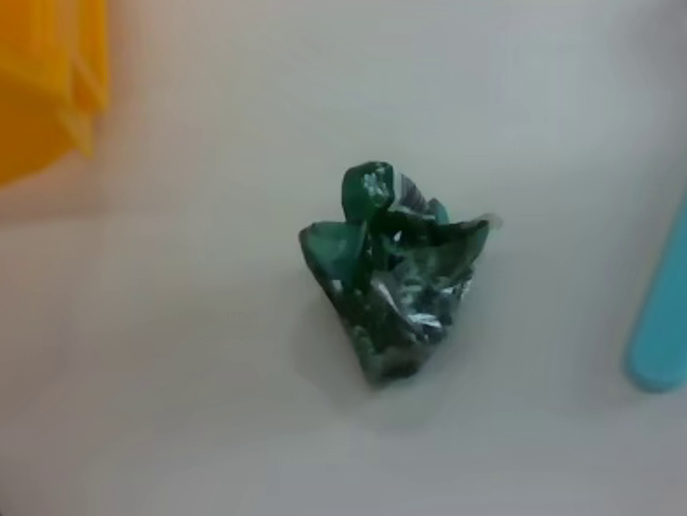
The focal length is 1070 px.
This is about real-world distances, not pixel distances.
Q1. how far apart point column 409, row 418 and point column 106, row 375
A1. 0.076 metres.

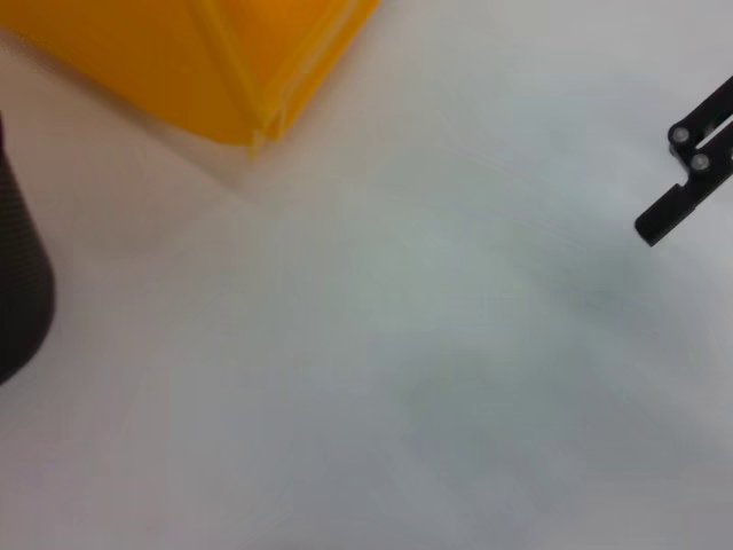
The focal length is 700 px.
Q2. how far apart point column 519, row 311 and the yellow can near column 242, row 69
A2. 0.157 metres.

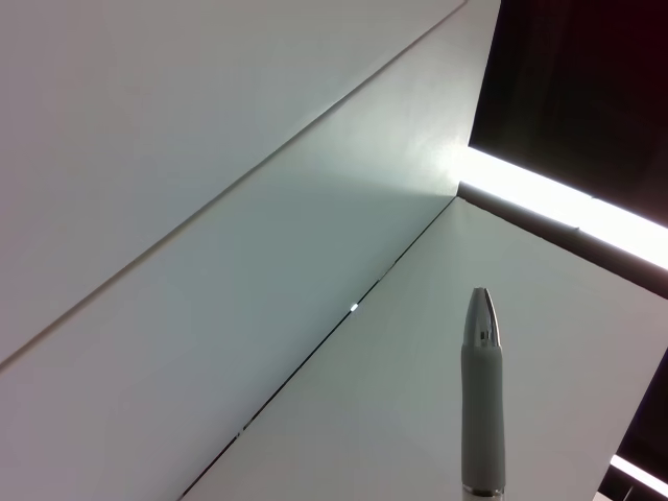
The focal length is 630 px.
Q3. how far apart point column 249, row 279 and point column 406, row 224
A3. 0.397 metres.

